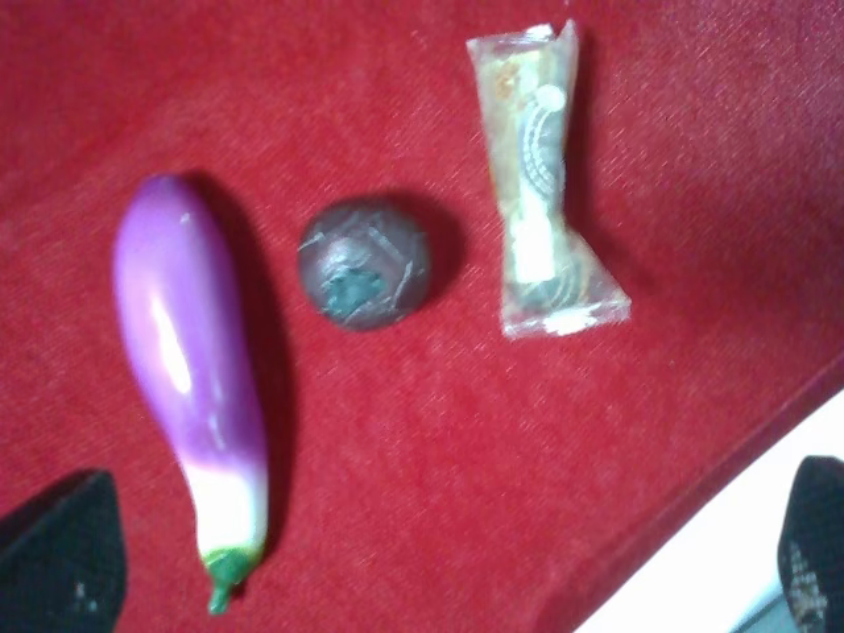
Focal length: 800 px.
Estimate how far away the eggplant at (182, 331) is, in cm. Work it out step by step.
Physical size ≈ 19.6 cm
Opposite edges: (153, 177), (233, 589)
Size in pixels = sqrt((233 - 153)^2 + (589 - 177)^2) = 420 px
Distance from the camera = focal length * physical size / size in pixels = 800 * 19.6 / 420 = 37.3 cm
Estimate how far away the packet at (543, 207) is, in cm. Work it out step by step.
Physical size ≈ 13.3 cm
Opposite edges: (509, 34), (569, 332)
Size in pixels = sqrt((569 - 509)^2 + (332 - 34)^2) = 304 px
Distance from the camera = focal length * physical size / size in pixels = 800 * 13.3 / 304 = 35.0 cm
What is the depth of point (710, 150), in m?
0.372
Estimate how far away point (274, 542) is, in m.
0.400
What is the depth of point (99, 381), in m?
0.394
